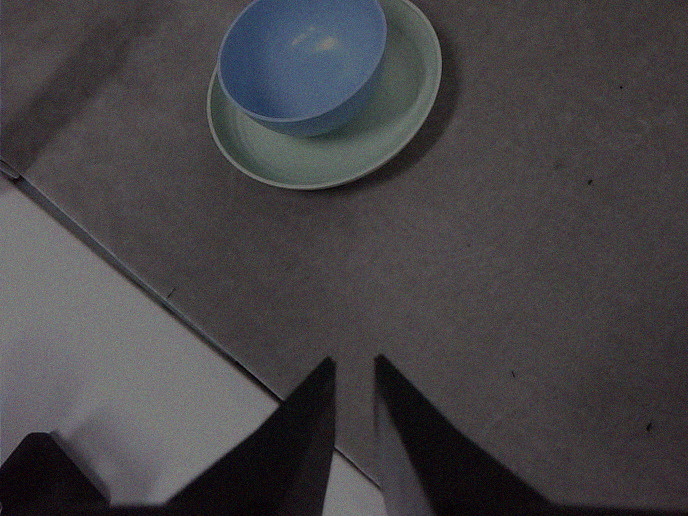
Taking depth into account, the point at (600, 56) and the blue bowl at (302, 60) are 24 centimetres apart.
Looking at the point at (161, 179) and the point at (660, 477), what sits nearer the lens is the point at (660, 477).
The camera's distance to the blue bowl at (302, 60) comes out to 42 centimetres.
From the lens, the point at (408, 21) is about 40 centimetres away.
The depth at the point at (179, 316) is 39 centimetres.
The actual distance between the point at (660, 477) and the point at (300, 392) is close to 28 centimetres.
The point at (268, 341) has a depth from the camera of 36 centimetres.
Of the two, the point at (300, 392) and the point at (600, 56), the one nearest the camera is the point at (300, 392).
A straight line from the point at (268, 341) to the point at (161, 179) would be 18 centimetres long.
